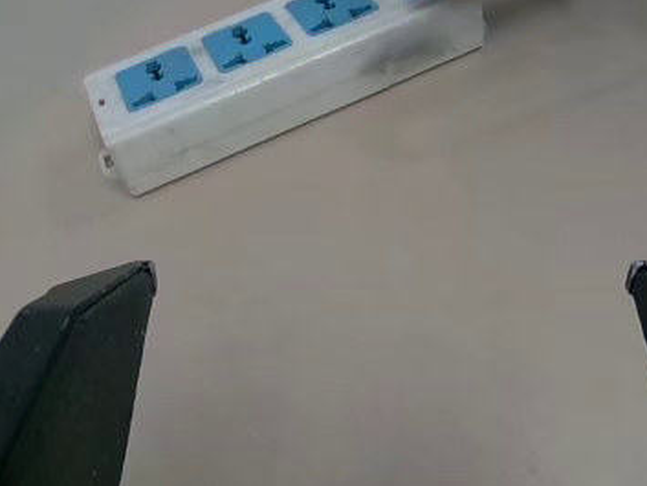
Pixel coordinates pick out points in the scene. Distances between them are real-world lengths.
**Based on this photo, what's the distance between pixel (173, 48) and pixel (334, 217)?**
4.4 inches

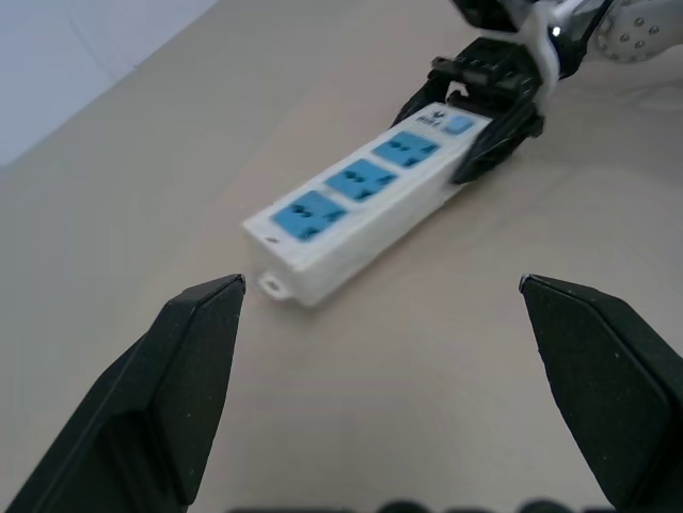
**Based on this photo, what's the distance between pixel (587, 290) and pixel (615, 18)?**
12.8 inches

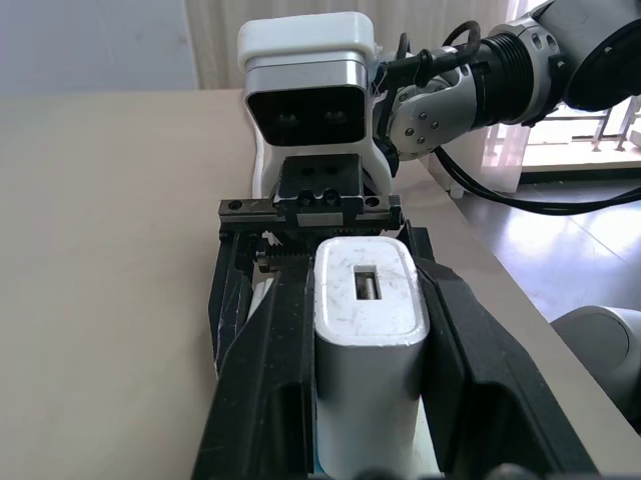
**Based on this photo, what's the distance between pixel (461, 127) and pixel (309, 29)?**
6.4 inches

